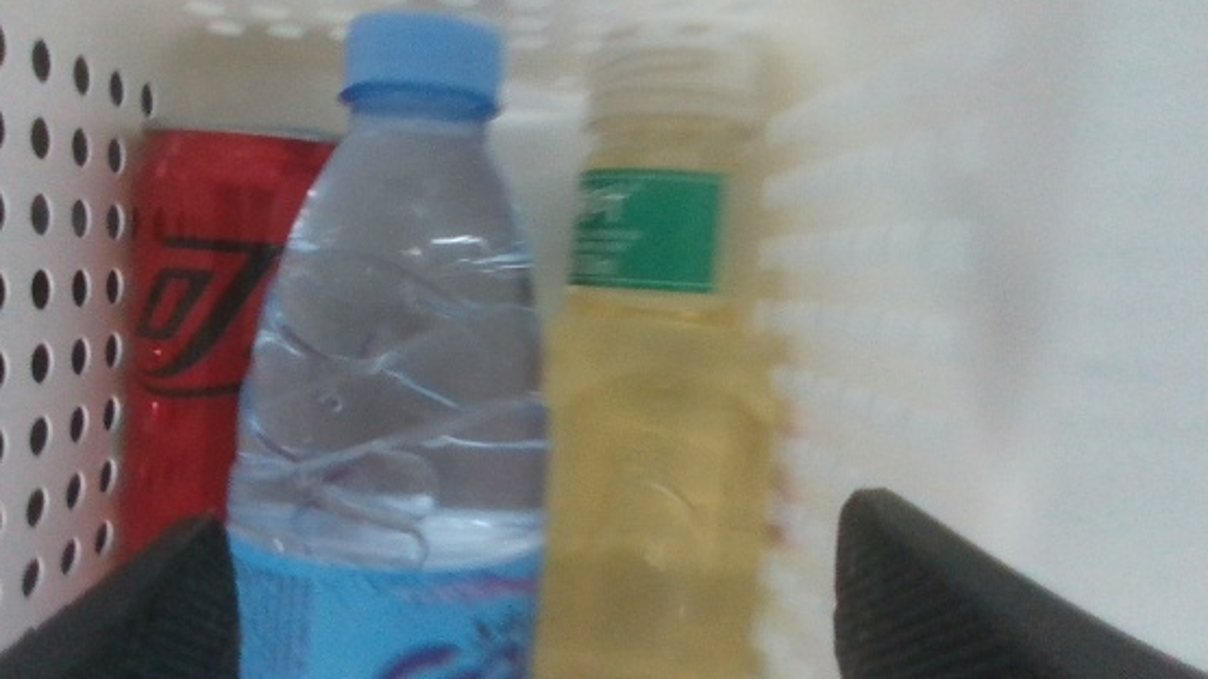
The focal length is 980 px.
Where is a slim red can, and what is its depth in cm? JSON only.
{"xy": [190, 327], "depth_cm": 24.6}
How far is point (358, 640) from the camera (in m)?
0.185
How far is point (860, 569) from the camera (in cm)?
11.2
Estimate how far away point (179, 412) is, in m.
0.248
